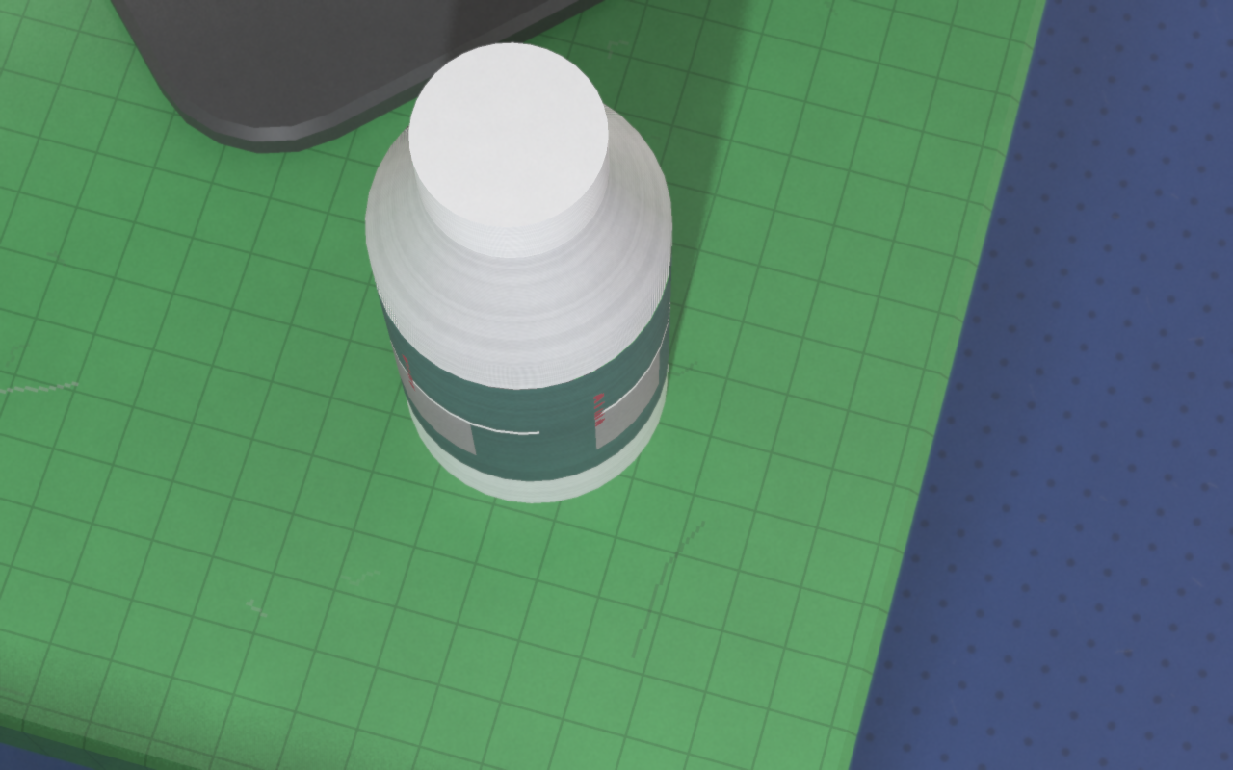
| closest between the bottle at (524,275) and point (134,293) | The bottle at (524,275). |
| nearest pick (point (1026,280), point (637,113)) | Point (637,113). |
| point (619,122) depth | 45 cm. |
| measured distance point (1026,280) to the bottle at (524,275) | 88 cm. |
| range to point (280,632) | 51 cm. |
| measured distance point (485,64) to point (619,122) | 4 cm. |
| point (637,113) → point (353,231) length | 6 cm. |
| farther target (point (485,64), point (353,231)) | Point (353,231). |
